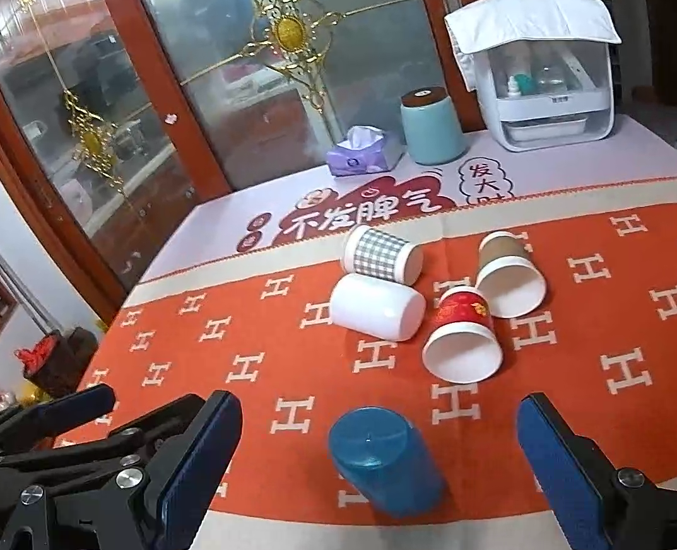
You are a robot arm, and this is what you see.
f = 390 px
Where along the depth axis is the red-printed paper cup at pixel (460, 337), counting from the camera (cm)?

I'd say 35.6 centimetres.

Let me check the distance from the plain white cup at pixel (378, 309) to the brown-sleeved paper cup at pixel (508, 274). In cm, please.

About 15.0 centimetres.

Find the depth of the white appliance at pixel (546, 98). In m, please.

It's roughly 0.598 metres from the lens.

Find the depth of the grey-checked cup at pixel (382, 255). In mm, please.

496 millimetres or so.

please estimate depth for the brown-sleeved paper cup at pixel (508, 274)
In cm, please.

Its depth is about 39.6 centimetres.

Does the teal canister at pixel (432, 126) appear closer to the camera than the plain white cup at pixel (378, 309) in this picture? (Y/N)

N

